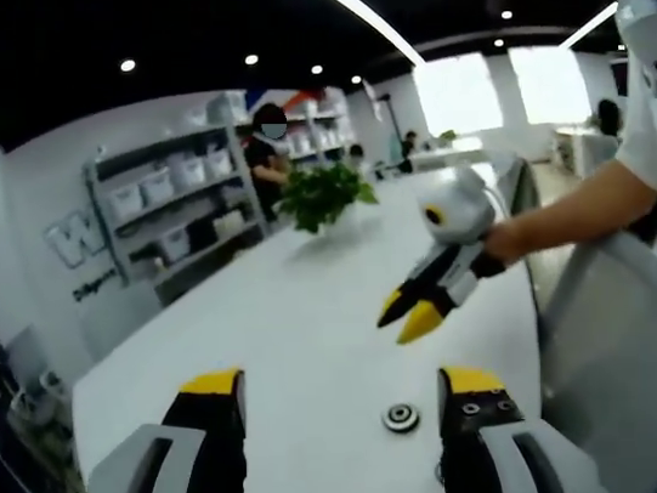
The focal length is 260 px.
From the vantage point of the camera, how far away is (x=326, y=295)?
633 mm

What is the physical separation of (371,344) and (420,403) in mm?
157

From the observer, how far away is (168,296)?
2.211 m

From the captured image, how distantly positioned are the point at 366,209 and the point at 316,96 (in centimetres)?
361.5

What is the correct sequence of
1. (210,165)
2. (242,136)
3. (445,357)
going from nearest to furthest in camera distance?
(445,357) → (210,165) → (242,136)

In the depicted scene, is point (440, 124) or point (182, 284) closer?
point (182, 284)

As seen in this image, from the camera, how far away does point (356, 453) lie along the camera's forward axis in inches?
9.41

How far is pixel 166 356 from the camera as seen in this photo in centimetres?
56.5

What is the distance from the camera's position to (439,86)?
162.40 inches

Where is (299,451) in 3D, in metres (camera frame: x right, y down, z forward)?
(-0.040, 0.268, 0.261)

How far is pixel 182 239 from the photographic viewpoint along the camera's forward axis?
2128mm

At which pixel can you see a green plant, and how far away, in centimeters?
(327, 196), 87.3 centimeters

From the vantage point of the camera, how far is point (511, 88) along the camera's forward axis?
3.327m

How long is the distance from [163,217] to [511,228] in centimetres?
277.5

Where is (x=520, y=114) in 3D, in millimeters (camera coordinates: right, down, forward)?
(3632, -2553, 3458)

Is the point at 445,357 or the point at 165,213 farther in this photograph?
the point at 165,213

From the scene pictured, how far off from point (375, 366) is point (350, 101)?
562.7cm

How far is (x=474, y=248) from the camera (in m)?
0.241

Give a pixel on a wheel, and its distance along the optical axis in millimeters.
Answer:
[400, 417], 254 millimeters
